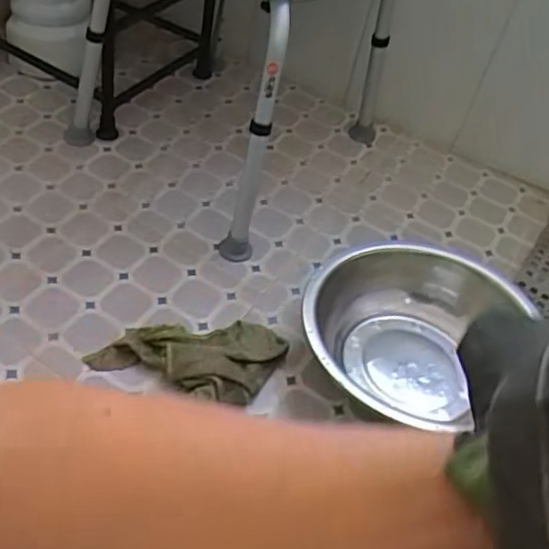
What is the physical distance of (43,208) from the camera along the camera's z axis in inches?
42.03

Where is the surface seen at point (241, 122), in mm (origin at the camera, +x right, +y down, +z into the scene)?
(-70, -320, 1345)

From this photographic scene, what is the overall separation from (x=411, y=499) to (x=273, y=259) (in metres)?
0.891

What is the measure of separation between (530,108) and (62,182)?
3.067ft

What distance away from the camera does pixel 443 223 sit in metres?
1.264

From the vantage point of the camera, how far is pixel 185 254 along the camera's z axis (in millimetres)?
1054

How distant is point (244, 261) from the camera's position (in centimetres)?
107.1

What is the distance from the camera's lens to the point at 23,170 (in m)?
1.128

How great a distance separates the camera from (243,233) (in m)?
1.080

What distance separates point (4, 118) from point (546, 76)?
3.510 feet

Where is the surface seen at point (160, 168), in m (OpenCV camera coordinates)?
(-0.216, -0.202, 1.209)

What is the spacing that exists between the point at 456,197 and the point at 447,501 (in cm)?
117.2

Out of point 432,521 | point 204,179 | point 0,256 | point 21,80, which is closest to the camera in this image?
point 432,521

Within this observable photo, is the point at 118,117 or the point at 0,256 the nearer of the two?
the point at 0,256

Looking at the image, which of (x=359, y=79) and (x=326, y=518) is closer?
(x=326, y=518)

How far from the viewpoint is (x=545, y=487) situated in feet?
0.542

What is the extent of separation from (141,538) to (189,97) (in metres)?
1.340

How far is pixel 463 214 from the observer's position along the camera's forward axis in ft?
4.232

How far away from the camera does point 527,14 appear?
1.241 metres

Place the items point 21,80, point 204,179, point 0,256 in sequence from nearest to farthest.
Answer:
point 0,256, point 204,179, point 21,80

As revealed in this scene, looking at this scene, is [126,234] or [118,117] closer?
[126,234]

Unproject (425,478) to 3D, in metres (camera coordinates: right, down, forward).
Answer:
(0.048, 0.065, 0.216)

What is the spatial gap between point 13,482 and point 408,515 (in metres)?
0.136
